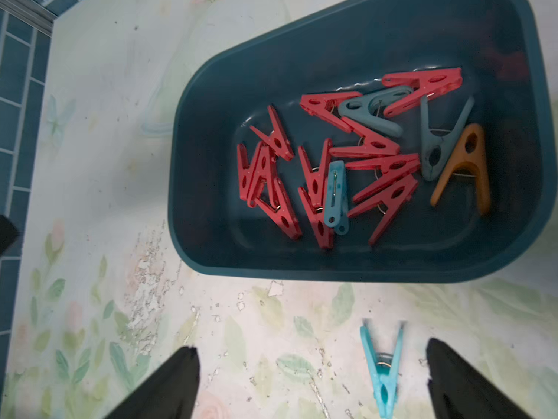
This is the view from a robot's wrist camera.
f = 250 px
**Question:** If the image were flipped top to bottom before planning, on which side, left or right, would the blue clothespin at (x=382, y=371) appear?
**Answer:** right

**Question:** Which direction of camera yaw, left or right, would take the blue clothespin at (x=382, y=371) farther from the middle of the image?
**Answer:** left

